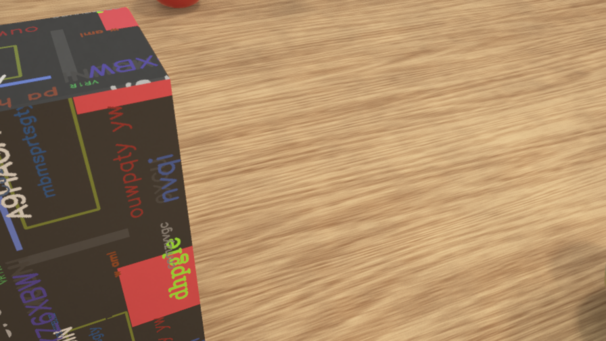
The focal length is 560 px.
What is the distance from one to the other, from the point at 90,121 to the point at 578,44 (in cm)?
58.9

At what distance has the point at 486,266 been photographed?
1.187 ft

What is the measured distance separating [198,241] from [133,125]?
0.591ft

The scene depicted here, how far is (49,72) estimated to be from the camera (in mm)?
201

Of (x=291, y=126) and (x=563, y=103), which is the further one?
(x=563, y=103)

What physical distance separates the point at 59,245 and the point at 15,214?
0.02 meters

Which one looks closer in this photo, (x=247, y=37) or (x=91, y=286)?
(x=91, y=286)

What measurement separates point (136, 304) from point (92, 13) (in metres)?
0.13

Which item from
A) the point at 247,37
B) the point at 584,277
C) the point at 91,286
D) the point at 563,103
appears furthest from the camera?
the point at 247,37

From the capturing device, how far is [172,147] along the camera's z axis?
8.58 inches

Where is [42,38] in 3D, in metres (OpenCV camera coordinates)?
(-0.103, -0.052, 0.222)

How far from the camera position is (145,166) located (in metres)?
0.22

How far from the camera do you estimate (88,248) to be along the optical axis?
0.23m

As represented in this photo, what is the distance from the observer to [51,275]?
0.746 feet

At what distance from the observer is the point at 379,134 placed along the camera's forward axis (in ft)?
1.57

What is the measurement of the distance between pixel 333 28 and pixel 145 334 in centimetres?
46.1

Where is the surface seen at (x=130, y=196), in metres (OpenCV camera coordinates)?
(-0.068, 0.010, 0.223)

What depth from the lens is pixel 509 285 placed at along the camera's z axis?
350 millimetres

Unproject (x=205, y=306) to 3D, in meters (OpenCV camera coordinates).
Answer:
(-0.057, 0.080, 0.332)

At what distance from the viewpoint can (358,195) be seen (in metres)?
0.41

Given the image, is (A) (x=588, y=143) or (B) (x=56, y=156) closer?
(B) (x=56, y=156)

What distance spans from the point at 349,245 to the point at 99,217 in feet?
0.63

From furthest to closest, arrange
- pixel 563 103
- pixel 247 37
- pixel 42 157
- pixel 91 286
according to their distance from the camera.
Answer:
pixel 247 37
pixel 563 103
pixel 91 286
pixel 42 157
